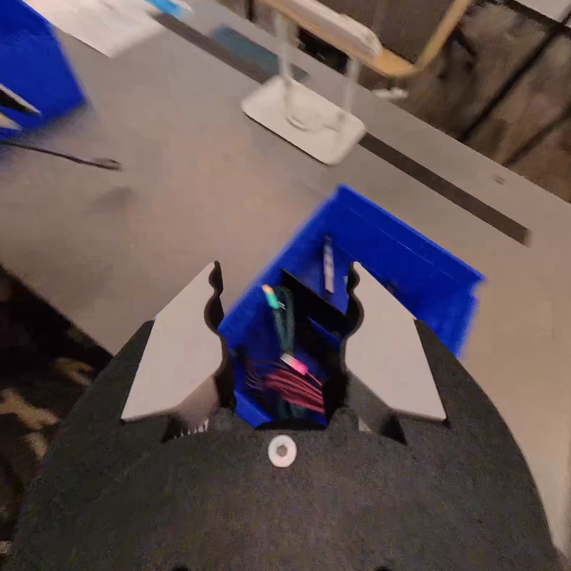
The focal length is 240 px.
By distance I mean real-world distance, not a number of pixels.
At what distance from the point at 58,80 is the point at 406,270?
62.9 centimetres

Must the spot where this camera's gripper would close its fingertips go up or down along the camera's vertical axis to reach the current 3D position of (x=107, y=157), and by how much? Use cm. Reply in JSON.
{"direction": "up", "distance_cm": 20.0}

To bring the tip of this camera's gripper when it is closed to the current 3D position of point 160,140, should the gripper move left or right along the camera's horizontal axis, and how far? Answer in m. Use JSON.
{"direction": "left", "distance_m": 0.227}

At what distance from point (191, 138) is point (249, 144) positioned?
0.106 m

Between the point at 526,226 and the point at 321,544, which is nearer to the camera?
the point at 321,544

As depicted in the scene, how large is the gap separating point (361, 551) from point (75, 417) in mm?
67

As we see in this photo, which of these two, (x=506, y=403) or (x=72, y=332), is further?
(x=72, y=332)

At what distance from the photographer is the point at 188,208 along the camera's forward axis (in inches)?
15.36

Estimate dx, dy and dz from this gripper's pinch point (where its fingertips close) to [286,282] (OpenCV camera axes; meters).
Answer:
(0.001, 0.011, 0.145)

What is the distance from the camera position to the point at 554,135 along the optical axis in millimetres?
1910

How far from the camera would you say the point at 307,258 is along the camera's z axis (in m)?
0.375

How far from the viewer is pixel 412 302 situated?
0.376 meters

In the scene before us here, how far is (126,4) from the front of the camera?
556mm

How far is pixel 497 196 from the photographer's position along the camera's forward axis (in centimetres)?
50.4

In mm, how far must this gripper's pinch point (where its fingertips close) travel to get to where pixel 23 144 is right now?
530

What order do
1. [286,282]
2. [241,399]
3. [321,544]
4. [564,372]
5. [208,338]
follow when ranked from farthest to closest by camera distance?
[564,372] → [286,282] → [241,399] → [208,338] → [321,544]

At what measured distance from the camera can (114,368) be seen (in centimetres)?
7.1

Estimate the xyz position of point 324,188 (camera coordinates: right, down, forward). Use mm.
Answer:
(73, -181, 447)

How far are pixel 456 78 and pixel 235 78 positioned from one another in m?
2.502

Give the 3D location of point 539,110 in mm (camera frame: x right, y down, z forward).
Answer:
(2149, -1476, 2023)

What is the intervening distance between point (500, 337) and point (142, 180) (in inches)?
24.86

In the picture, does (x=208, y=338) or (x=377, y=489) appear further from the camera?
(x=208, y=338)

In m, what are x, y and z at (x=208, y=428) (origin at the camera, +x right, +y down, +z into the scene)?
(-0.021, 0.039, 0.066)

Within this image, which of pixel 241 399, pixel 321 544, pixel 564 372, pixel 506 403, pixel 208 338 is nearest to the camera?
pixel 321 544

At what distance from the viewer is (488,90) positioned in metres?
2.019

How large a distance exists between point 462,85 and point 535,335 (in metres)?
2.590

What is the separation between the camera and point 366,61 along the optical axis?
33.8 cm
